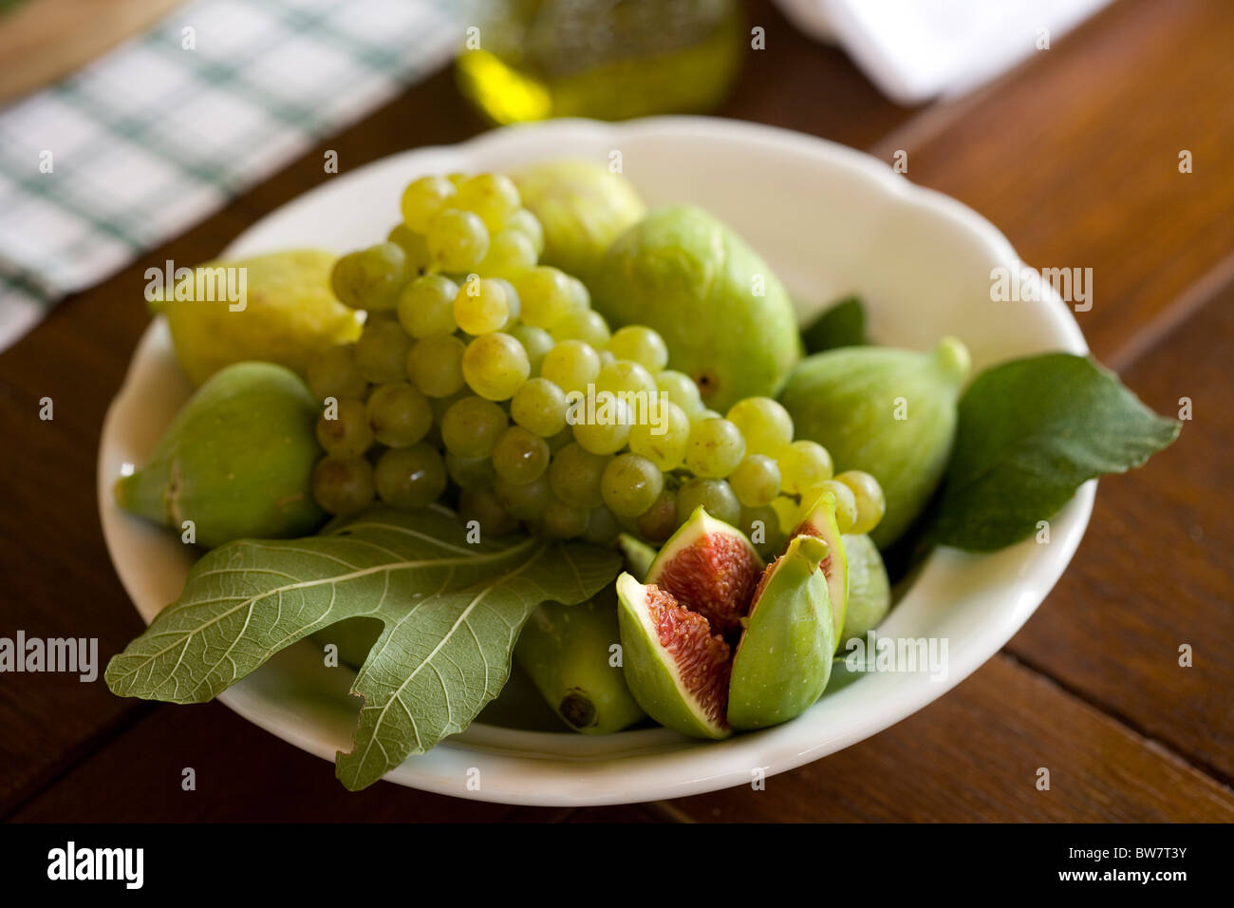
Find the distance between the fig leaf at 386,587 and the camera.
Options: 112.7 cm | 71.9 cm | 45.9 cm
45.9 cm
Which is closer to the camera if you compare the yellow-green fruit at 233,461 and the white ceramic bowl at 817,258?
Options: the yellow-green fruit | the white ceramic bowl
the yellow-green fruit
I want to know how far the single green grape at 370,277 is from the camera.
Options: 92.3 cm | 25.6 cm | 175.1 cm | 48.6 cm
48.6 cm
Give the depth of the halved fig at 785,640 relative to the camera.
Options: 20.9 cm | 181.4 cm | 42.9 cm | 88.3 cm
42.9 cm
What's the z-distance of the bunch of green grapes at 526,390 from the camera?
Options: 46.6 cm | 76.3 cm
46.6 cm
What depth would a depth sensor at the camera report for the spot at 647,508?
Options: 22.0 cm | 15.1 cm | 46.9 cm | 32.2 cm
46.9 cm
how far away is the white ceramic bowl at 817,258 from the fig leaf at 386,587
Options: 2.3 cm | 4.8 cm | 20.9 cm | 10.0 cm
20.9 cm
